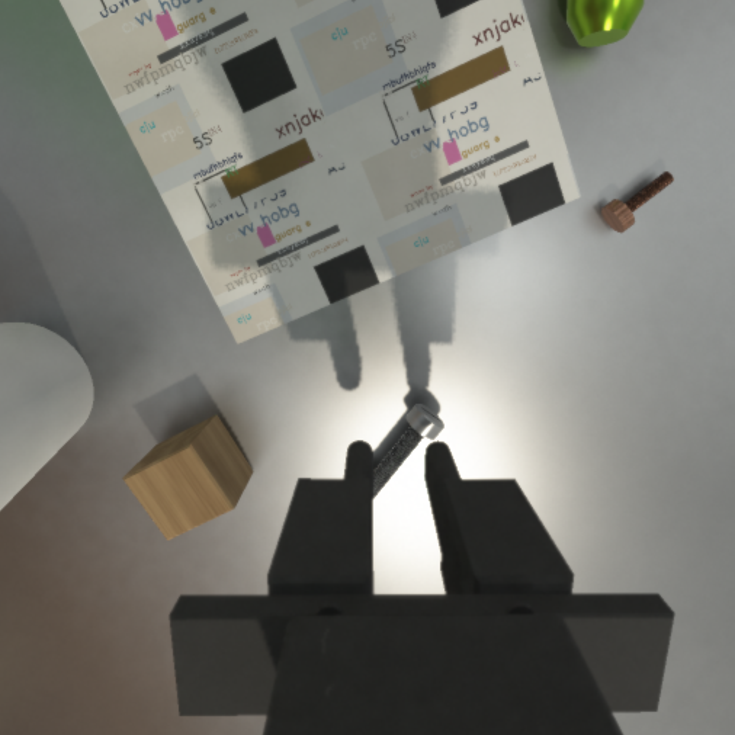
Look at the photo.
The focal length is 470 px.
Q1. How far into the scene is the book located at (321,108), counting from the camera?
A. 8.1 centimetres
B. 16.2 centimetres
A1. B

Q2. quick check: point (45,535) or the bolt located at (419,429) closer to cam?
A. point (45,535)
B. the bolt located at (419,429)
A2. B

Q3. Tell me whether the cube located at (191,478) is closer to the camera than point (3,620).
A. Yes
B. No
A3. A

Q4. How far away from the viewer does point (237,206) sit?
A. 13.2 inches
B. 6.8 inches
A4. B

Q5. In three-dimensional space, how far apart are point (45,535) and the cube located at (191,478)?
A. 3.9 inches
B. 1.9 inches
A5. A

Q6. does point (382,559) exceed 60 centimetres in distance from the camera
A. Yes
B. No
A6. B

